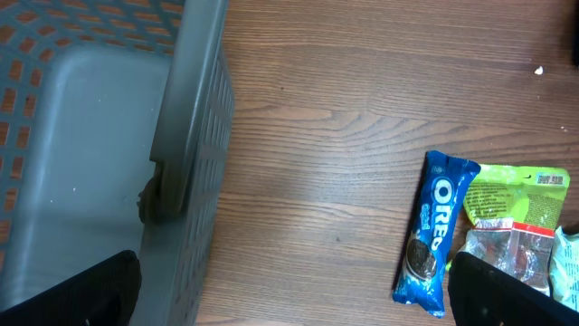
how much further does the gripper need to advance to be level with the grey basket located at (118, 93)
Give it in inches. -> 12.3 inches or so.
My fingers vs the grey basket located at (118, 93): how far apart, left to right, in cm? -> Should be 22.7 centimetres to the left.
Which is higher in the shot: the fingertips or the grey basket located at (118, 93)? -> In the shot, the grey basket located at (118, 93) appears higher than the fingertips.
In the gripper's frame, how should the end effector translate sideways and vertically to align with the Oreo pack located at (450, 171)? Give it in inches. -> Go 7.9 inches to the right and 3.8 inches down.
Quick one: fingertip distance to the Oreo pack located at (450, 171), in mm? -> 336 millimetres, roughly.
